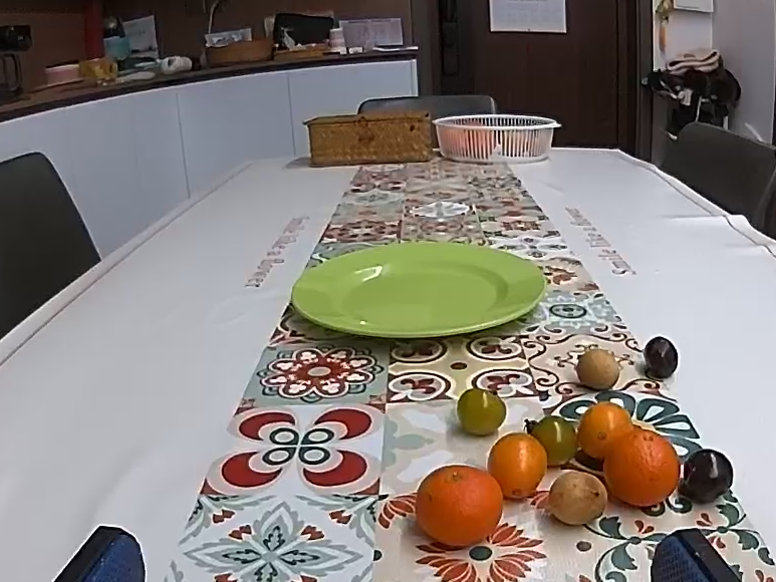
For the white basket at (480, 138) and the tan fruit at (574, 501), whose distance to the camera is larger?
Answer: the white basket
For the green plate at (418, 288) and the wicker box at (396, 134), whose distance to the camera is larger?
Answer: the wicker box
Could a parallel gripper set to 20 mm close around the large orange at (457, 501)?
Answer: nope
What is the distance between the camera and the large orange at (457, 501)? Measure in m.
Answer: roughly 0.273 m
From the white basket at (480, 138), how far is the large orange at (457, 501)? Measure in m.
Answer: roughly 1.056 m
